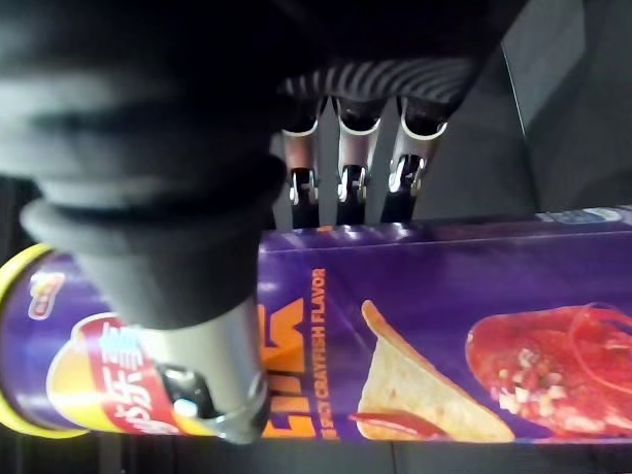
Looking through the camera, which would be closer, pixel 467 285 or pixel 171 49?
pixel 171 49

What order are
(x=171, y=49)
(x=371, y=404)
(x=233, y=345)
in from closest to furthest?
(x=171, y=49) → (x=233, y=345) → (x=371, y=404)

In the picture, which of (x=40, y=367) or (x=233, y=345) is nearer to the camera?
(x=233, y=345)

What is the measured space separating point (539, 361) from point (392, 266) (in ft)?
0.149

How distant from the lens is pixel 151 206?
0.148ft

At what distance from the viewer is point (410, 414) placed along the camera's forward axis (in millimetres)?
88

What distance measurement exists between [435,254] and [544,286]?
3.0 cm

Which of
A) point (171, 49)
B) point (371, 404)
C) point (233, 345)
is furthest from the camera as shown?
point (371, 404)

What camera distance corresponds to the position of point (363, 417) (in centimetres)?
9.0

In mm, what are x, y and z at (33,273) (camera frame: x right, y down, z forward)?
(-100, 13, 107)

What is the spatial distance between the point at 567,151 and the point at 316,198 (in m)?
0.367

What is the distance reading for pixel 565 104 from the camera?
362 millimetres

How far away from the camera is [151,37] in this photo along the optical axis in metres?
0.036

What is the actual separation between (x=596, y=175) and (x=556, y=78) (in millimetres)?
126

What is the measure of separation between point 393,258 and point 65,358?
111 mm

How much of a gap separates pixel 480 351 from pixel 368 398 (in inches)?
1.33

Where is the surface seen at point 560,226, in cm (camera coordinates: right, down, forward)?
(7.4, -0.3, 9.6)

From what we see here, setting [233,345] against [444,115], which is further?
[444,115]

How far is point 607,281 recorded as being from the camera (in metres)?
0.084

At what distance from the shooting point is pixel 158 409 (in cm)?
9.6

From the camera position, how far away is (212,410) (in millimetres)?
72

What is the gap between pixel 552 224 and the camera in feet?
0.319

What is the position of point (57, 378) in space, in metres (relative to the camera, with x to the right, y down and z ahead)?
(-0.086, 0.047, 0.099)
